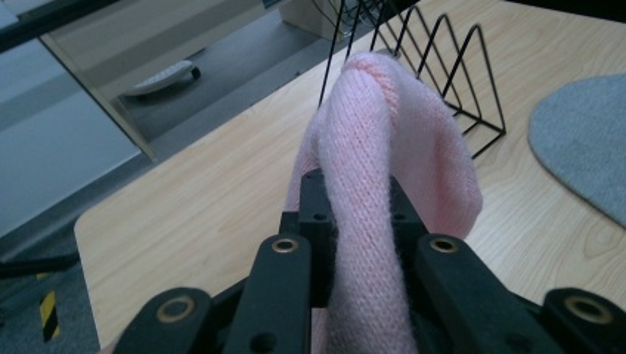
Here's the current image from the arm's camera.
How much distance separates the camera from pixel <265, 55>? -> Estimated at 181.0 centimeters.
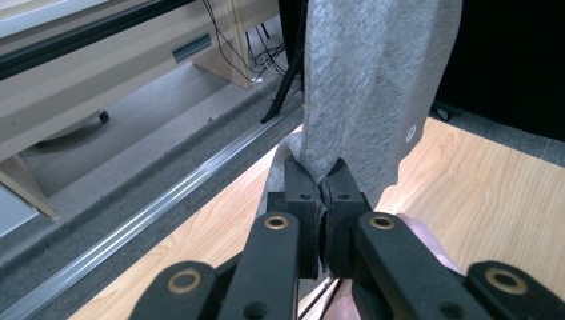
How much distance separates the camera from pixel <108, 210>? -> Estimated at 119.9 centimeters.
